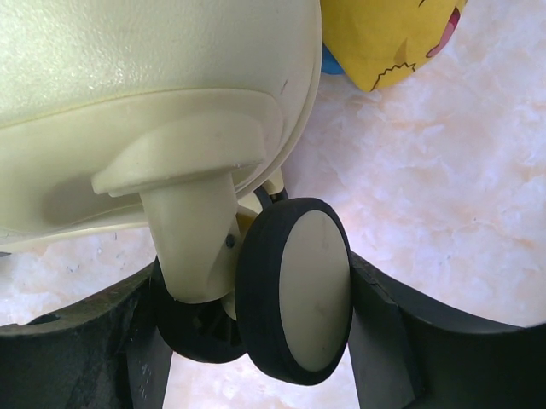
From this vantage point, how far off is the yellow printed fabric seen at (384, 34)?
8.3 inches
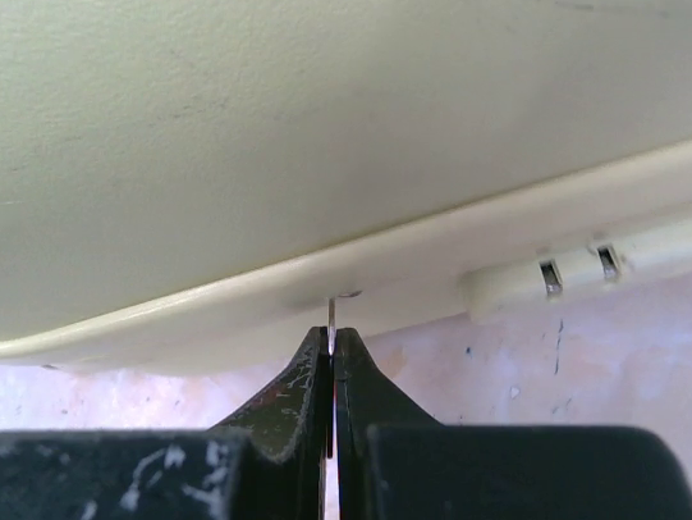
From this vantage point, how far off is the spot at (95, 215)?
3.3 inches
